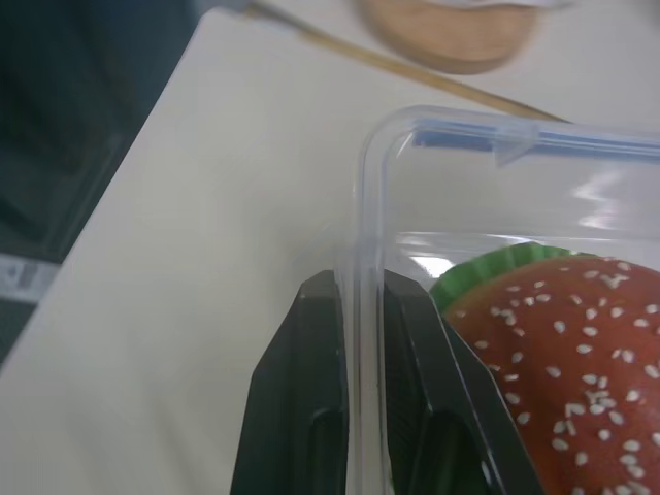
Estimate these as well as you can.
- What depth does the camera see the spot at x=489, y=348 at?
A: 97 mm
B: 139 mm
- A
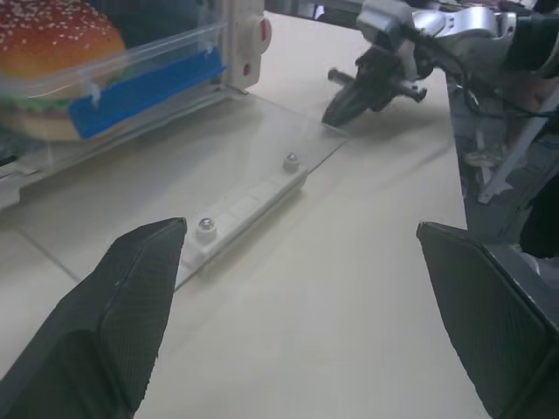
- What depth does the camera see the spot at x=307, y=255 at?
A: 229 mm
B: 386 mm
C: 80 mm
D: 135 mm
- A
